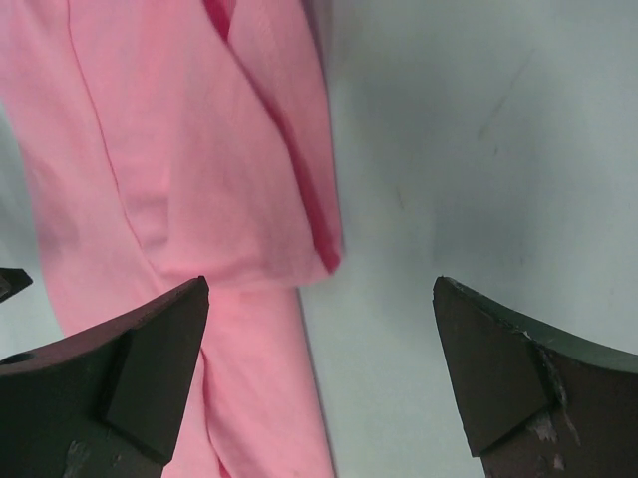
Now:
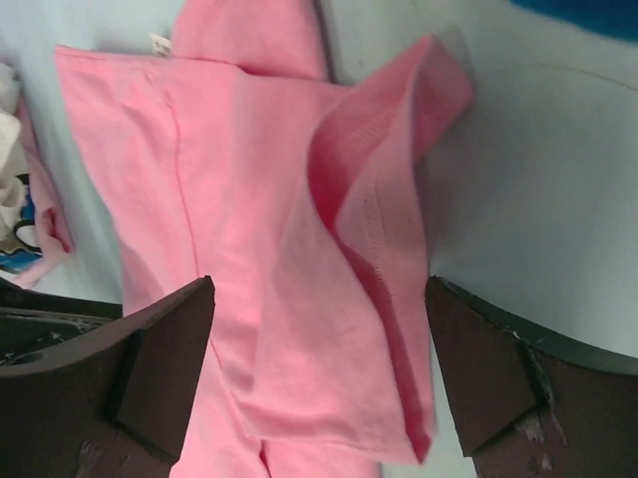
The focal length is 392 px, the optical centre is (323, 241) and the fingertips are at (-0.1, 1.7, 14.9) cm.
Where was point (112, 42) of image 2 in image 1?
out of view
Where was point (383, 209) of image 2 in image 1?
[269, 12]
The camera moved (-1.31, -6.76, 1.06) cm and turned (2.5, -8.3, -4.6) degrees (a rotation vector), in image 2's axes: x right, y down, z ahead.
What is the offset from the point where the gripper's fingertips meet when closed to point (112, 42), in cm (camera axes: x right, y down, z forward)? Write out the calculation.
In image 1: out of view, so can't triangulate
Depth ≈ 25.2 cm
Right of the camera ≈ -13.8 cm
Down from the camera ≈ -13.1 cm
Offset = (right, down, depth) - fingertips = (-13.8, -13.1, 25.2) - (-0.1, 1.7, 14.9) = (-13.7, -14.8, 10.3) cm
Would closing now pinch that exact spot? no
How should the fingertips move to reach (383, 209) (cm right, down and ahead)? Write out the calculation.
In image 1: (269, 12)
Lens distortion: small
With the camera's turn undone = (269, 12) rotated by (-2.5, 8.3, 4.6) degrees = (344, 34)
Shift in y = 34 - 209 = -175 px
Pixels from centre = 34 - 241 = -207 px
Depth = (focal length * move down - pixels from centre * move ahead) / shift = (392 * (-6.76) - (-207) * 1.06) / (-175) = (-2649.92 - (-219.42)) / (-175) = -2430.5 / (-175) = 13.9 cm
Right of the camera = (x - centre x) * depth / focal length = (383 - 323) * 13.9 / 392 = 2.1 cm
Down from the camera = (y - centre y) * depth / focal length = (209 - 241) * 13.9 / 392 = -1.1 cm
Offset = (right, down, depth) - fingertips = (2.1, -1.1, 13.9) - (-0.1, 1.7, 14.9) = (2.2, -2.8, -1.0) cm
Would closing now pinch that exact spot? no
